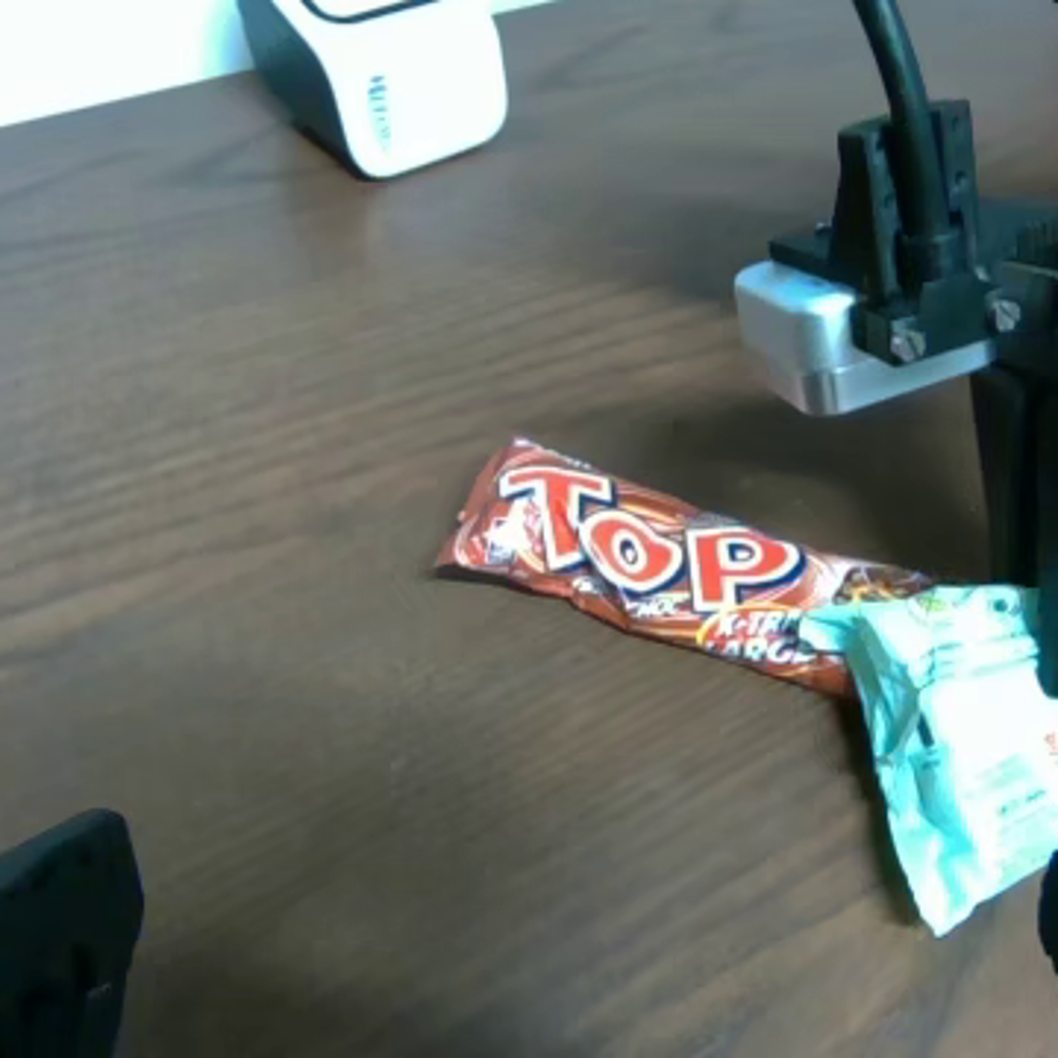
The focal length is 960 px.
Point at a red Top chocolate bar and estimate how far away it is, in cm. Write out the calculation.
Position in the image: (706, 586)
Opposite edges: (661, 639), (704, 513)
Apparent size = sqrt((704 - 661)**2 + (639 - 513)**2) = 133 px
True size ~ 3.9 cm
Distance from the camera = focal length * true size / apparent size = 960 * 3.9 / 133 = 28.2 cm
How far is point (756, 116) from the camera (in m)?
0.502
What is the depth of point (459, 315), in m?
0.376
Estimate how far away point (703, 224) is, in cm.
42.7
